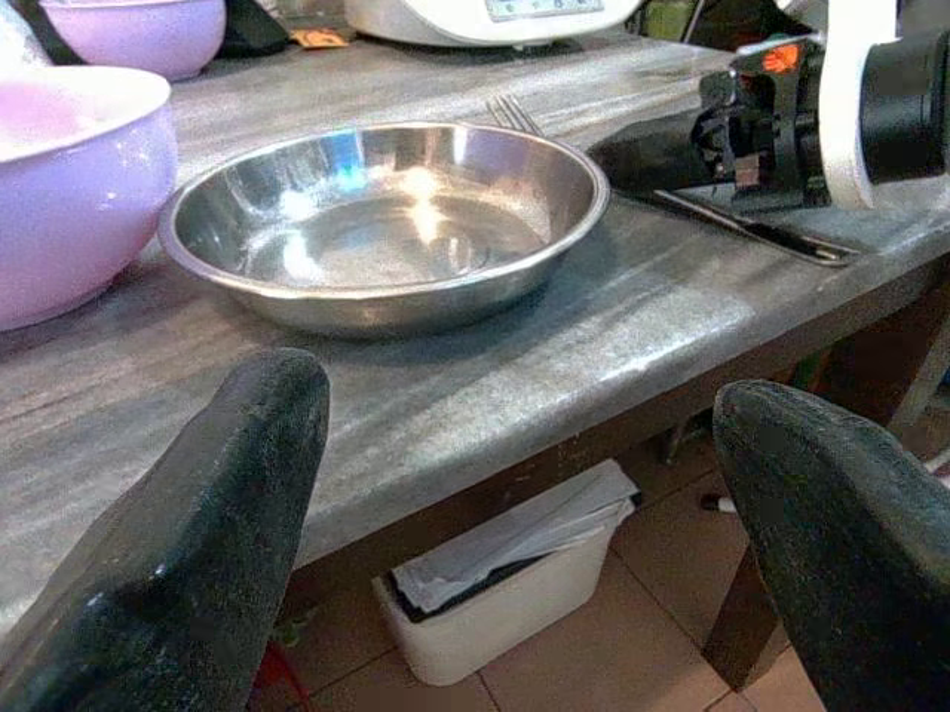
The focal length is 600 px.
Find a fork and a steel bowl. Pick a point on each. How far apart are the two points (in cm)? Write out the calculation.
Fork: at (809, 248), depth ≈ 22.9 cm
Steel bowl: at (401, 229), depth ≈ 24.8 cm
Offset across the image ≈ 15.9 cm
Depth offset = 24.8 - 22.9 = 1.9 cm
Distance = √(offset across the image² + depth offset²) = √(15.9² + 1.9²) = 16.0 cm
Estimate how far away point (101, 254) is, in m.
0.199
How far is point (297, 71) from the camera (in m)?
0.502
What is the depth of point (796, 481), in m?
0.077
